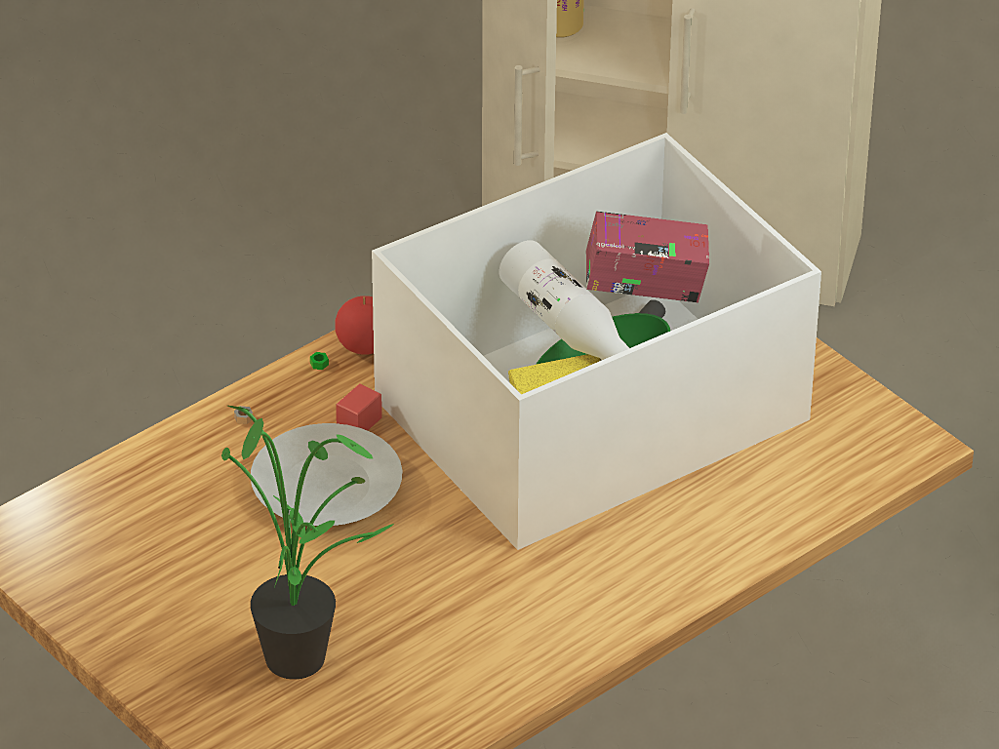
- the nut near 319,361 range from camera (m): 4.48
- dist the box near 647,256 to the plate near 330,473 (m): 0.43
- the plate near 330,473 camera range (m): 4.34
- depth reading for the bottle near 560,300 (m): 4.32
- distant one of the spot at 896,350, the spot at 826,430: spot at 896,350
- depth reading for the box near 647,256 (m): 4.30
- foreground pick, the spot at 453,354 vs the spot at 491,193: spot at 453,354
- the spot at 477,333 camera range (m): 4.47
